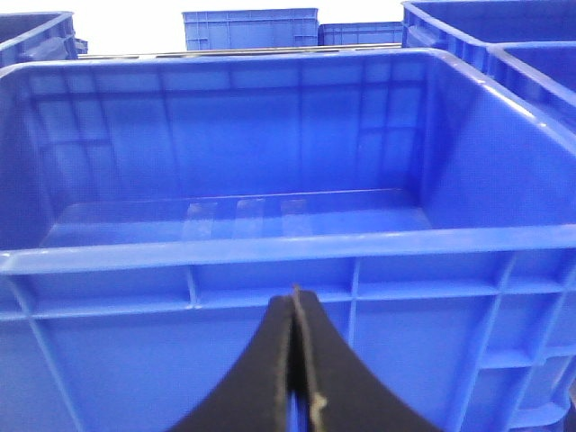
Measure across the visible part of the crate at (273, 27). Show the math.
Real span ≈ 36.3 cm
Edges: (185, 31), (317, 27)
Apparent span = √((317 − 185)² + (31 − 27)²) = 132 px
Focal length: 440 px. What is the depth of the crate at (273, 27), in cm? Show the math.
Depth = focal length × real span / apparent span = 440 × 36.3 / 132 = 121.0 cm
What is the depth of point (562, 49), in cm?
43.8
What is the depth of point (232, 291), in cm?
18.1
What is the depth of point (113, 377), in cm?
20.5
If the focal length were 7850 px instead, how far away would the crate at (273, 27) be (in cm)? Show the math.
Depth = focal length × real span / apparent span = 7850 × 36.3 / 132 = 2158.8 cm
